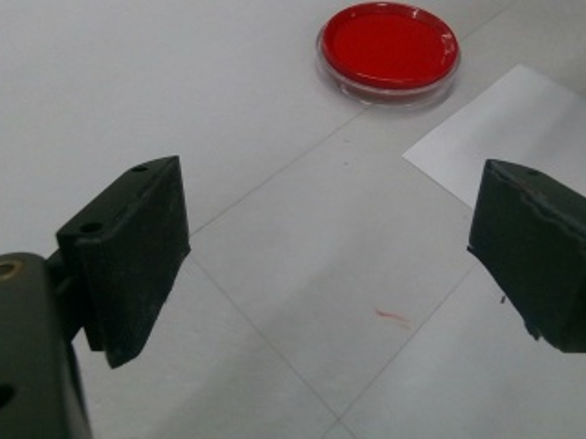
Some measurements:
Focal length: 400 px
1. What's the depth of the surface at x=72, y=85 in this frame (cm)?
22.4 cm
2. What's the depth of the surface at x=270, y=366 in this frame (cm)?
14.2 cm
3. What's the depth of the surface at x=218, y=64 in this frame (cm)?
23.2 cm
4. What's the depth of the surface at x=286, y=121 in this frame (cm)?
20.7 cm
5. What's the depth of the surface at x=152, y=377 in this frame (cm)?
14.0 cm
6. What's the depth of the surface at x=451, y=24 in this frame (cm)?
25.2 cm
